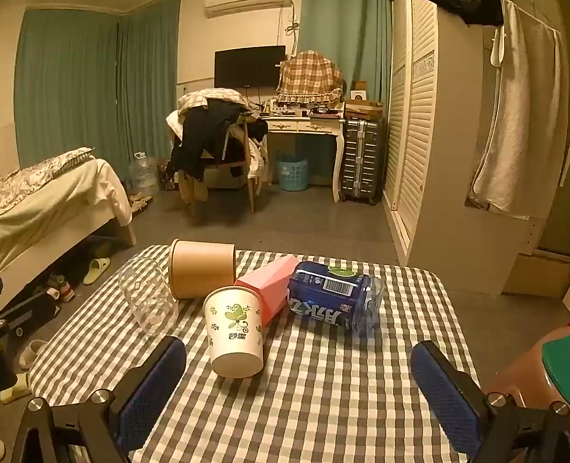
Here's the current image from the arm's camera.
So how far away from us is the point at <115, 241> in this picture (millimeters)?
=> 1599 millimeters or so.
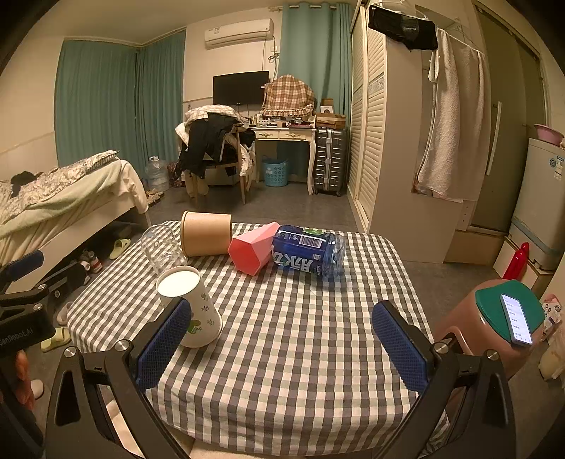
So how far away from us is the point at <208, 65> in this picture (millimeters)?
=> 2097 millimeters or so.
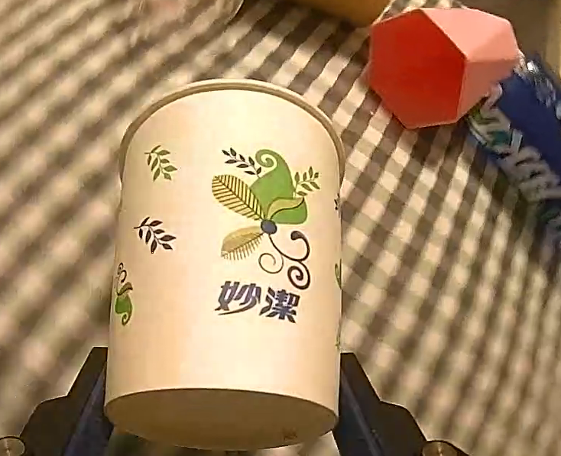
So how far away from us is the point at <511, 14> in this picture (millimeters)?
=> 1508 millimeters or so.
